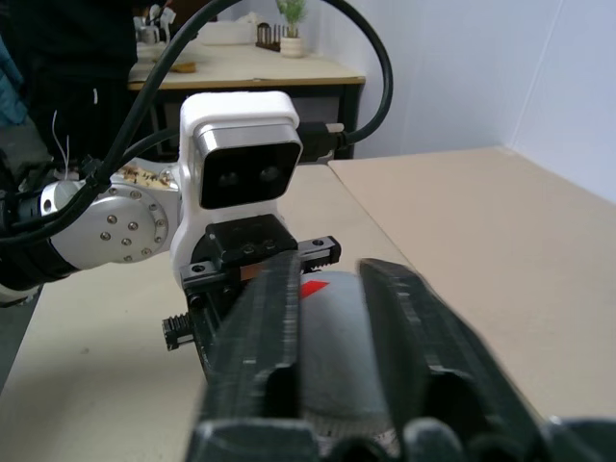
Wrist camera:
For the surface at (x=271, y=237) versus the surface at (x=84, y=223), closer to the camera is the surface at (x=271, y=237).
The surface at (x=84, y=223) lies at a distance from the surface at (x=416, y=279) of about 18.8cm.
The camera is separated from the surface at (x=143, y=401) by 27.5cm.
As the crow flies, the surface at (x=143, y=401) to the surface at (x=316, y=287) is 23.2cm.
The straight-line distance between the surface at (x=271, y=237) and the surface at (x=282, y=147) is 3.9cm.
